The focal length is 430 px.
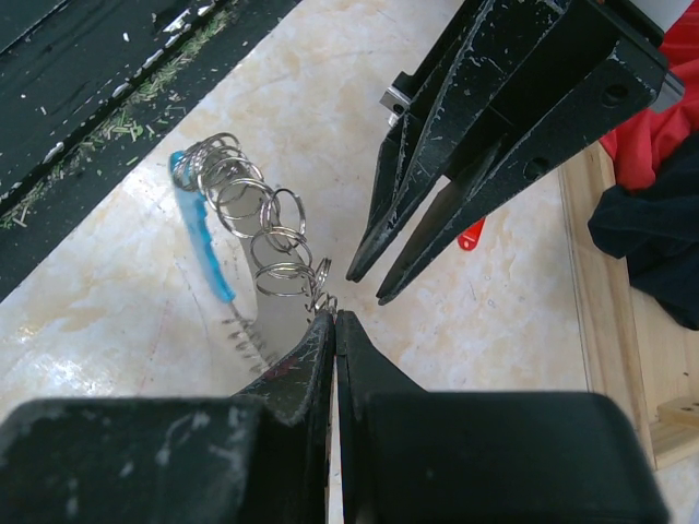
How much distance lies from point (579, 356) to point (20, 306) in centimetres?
50.0

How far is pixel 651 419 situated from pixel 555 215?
0.260 meters

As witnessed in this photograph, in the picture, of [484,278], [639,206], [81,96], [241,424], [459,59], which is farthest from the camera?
[484,278]

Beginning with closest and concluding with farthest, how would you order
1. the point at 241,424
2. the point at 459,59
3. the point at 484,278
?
the point at 241,424, the point at 459,59, the point at 484,278

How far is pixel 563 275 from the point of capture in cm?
45.0

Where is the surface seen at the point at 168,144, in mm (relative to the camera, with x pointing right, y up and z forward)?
(-134, 90, 316)

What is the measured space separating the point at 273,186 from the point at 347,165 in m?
0.068

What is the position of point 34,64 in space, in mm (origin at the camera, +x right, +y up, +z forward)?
(-211, 135, 284)

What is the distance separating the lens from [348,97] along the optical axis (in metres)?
0.370

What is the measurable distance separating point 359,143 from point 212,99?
125 mm

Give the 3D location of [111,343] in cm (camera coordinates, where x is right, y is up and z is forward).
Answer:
(-16.6, -5.4, 29.7)

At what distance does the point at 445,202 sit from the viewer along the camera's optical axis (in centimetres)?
19.1

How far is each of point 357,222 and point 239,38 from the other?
181 mm

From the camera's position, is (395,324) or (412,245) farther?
(395,324)

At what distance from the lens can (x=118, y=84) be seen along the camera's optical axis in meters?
0.304

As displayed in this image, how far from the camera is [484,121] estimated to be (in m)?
0.175

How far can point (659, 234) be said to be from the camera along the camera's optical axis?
1.023 feet

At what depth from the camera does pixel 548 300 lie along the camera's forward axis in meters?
0.441

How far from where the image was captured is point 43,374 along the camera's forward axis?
28.1cm

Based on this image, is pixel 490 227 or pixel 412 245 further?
pixel 490 227

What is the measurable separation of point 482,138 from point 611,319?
0.330 meters

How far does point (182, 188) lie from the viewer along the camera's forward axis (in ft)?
1.042

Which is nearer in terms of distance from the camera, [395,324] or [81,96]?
[81,96]
